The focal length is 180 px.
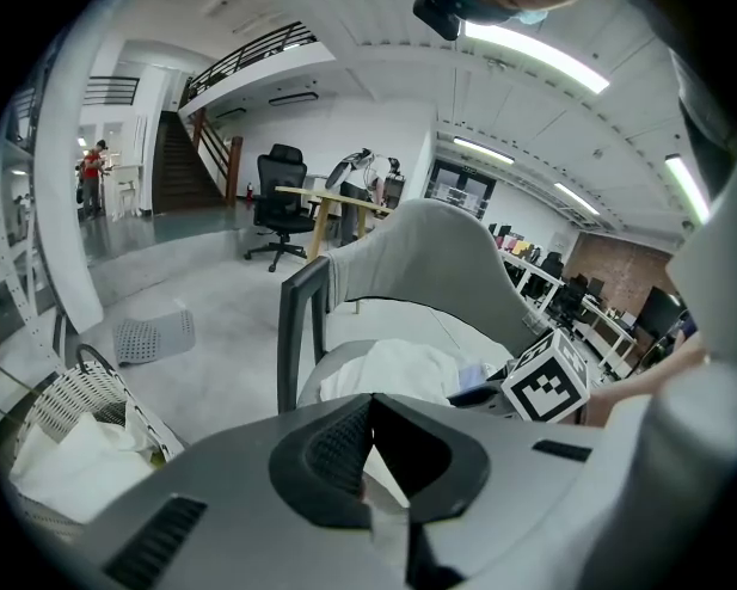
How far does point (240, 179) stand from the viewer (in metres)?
3.69

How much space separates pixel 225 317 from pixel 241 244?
1.03 meters

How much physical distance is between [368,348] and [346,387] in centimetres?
11.3

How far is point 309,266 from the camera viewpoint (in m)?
0.21

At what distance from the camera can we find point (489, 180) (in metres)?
3.76

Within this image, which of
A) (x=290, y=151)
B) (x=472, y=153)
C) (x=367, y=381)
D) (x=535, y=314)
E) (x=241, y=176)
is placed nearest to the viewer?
(x=367, y=381)

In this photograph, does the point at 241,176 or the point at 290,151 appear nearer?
the point at 290,151

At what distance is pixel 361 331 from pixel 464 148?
4.69 m

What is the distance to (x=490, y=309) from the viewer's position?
1.286 feet

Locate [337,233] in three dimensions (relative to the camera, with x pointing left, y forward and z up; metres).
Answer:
(0.548, 3.096, 1.096)

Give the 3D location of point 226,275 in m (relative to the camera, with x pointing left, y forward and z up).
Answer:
(1.151, 1.241, 0.170)

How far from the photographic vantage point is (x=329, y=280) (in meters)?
0.27

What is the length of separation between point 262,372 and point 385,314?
0.92 meters

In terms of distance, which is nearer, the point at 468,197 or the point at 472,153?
the point at 472,153

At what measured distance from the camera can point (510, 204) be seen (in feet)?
12.19

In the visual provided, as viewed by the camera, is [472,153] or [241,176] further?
[241,176]

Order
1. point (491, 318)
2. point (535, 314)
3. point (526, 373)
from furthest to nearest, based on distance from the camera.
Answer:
point (491, 318), point (535, 314), point (526, 373)

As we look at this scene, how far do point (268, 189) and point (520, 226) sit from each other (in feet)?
18.16

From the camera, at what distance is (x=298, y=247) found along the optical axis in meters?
1.91

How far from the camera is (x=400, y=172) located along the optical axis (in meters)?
2.73

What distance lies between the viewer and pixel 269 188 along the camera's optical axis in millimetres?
1461

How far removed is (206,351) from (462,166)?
580.8 centimetres

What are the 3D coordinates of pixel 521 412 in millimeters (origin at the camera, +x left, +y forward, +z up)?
(-146, 121, -110)
